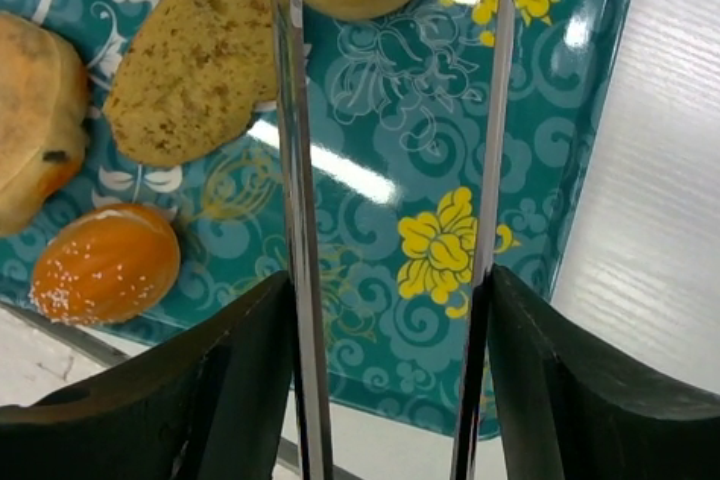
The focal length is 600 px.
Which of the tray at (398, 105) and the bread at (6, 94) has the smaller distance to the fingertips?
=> The tray
